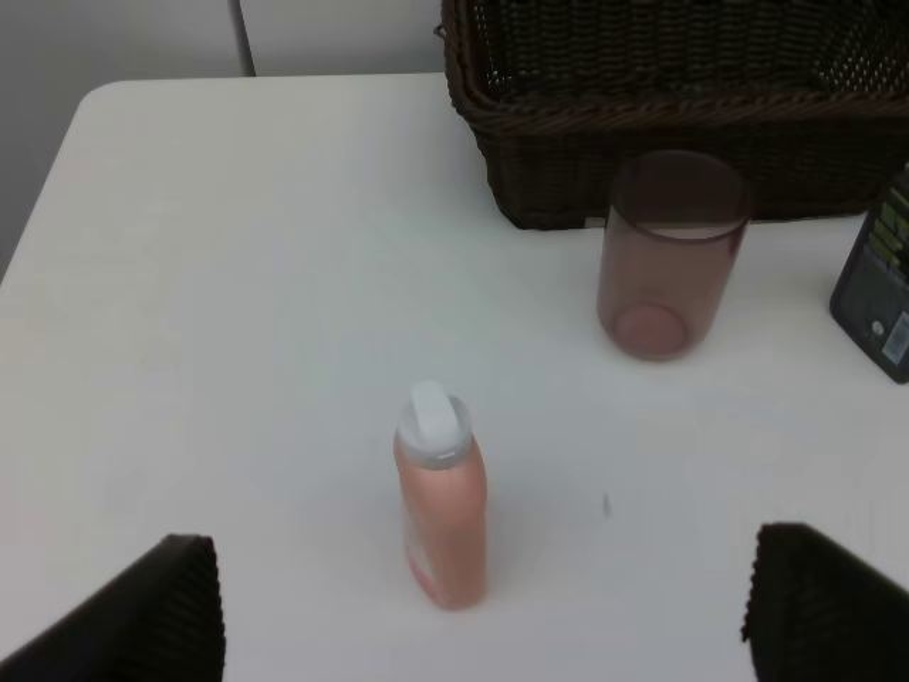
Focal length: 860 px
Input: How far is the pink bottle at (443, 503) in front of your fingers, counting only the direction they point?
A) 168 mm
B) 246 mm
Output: A
